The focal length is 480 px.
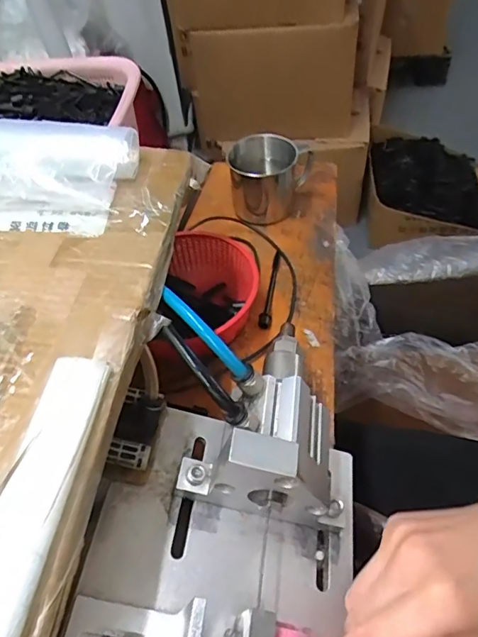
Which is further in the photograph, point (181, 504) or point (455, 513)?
point (181, 504)

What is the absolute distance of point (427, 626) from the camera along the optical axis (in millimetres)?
203

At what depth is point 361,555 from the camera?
487mm

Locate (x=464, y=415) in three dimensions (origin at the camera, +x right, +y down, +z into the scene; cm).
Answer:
(36.5, 15.7, 78.3)

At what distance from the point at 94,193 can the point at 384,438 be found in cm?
38.3

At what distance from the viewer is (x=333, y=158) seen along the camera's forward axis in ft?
4.567

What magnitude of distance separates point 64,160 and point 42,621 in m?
0.276

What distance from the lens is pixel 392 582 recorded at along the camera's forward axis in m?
0.221

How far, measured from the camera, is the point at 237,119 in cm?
149.8

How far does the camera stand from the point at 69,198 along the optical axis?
1.079 ft

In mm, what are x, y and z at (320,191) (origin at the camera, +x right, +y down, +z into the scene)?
(94, -145, 554)

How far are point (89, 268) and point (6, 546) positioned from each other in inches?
6.24

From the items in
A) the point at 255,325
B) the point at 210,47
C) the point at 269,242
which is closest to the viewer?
the point at 255,325

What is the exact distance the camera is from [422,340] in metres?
0.725

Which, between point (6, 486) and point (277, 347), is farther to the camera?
point (277, 347)

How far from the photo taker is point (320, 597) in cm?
28.5

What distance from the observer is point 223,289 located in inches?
18.65

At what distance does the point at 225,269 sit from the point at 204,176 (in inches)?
4.43

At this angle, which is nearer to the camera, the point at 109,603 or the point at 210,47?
the point at 109,603

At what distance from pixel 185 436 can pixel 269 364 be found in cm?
7.5

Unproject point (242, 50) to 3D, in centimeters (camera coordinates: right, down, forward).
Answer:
(1.0, -67.2, 121.2)

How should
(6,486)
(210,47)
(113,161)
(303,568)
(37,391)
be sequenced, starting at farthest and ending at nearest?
(210,47) → (113,161) → (303,568) → (37,391) → (6,486)
